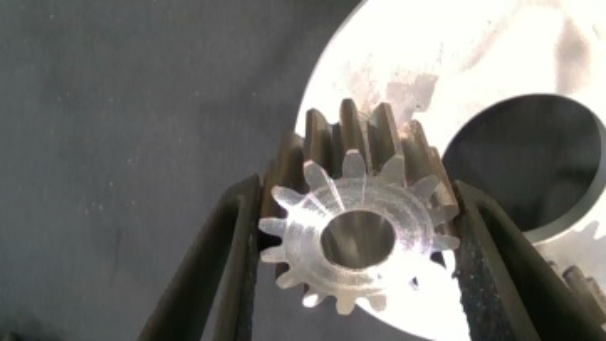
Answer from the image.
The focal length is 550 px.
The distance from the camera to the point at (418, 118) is 6 inches.
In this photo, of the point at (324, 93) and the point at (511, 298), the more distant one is the point at (324, 93).
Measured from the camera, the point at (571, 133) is 7 inches away.
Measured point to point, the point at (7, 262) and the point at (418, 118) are 6 inches apart.
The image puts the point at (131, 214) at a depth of 7 inches.
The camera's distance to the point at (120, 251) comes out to 7 inches.
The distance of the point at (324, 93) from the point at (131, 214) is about 3 inches.
